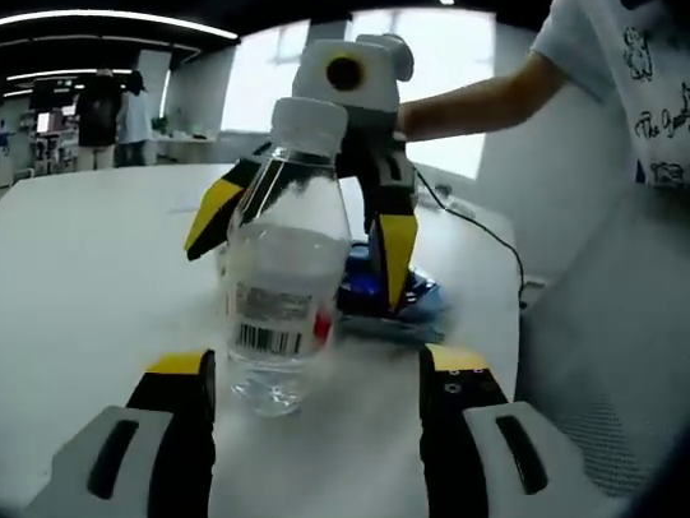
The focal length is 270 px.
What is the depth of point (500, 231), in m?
0.856
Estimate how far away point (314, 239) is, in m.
0.103
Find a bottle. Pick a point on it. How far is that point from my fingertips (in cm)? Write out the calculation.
Where the fingertips would meet: at (302, 341), depth: about 12.4 cm
Bottle: at (288, 230), depth: about 10.2 cm
Ahead = object depth - fingertip depth = 10.2 - 12.4 = -2.2 cm
Right of the fingertips: about -0.5 cm
Down from the fingertips: about -5.3 cm
Distance = sqrt(ahead^2 + right^2 + down^2) = sqrt((-2.2)^2 + (-0.5)^2 + (-5.3)^2) = 5.8 cm
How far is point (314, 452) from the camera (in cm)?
12.3
